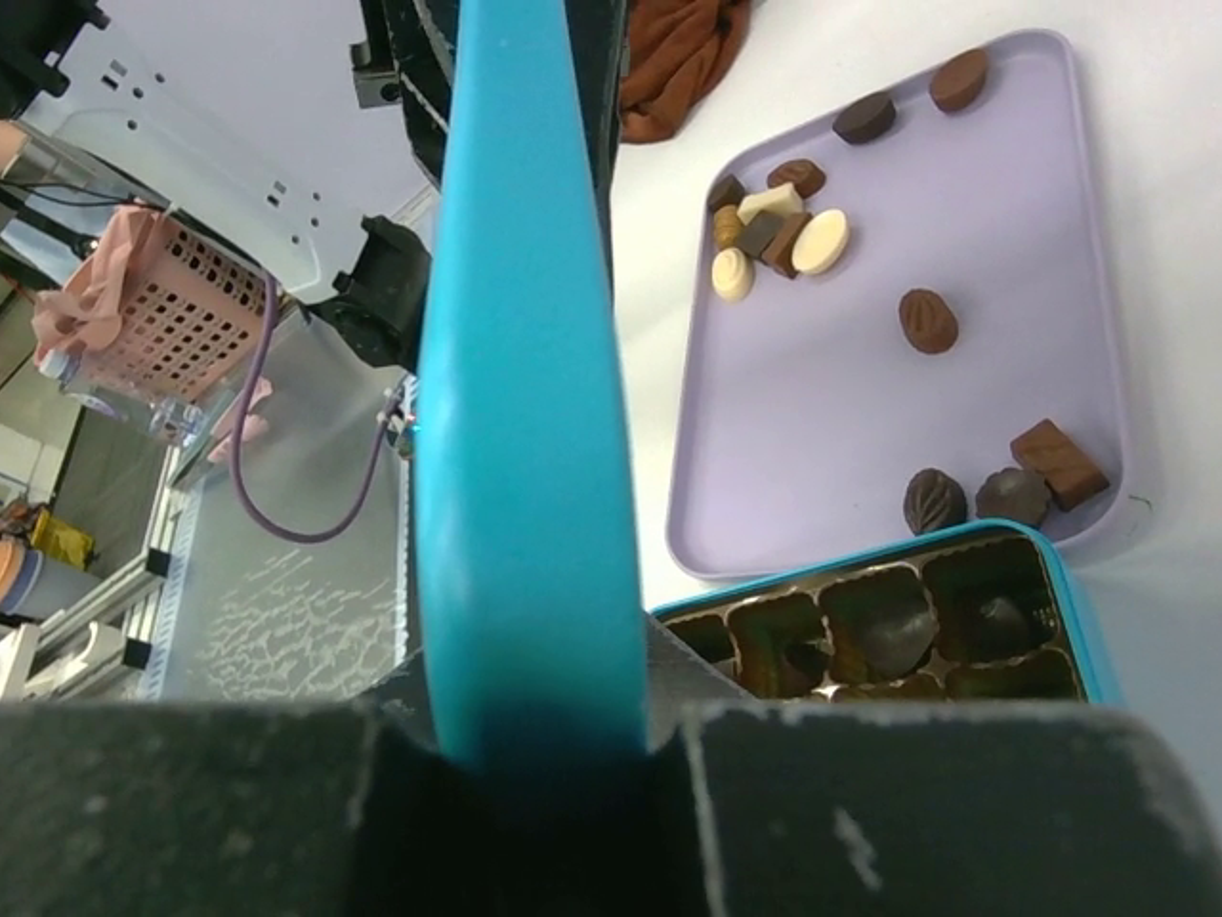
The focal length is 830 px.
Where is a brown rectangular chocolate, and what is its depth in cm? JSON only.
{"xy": [1049, 453], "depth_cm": 34.0}
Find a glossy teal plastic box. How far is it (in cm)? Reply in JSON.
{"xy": [802, 631], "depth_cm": 36.2}
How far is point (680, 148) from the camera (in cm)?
62.7
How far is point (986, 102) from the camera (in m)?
0.457
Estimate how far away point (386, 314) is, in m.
0.575
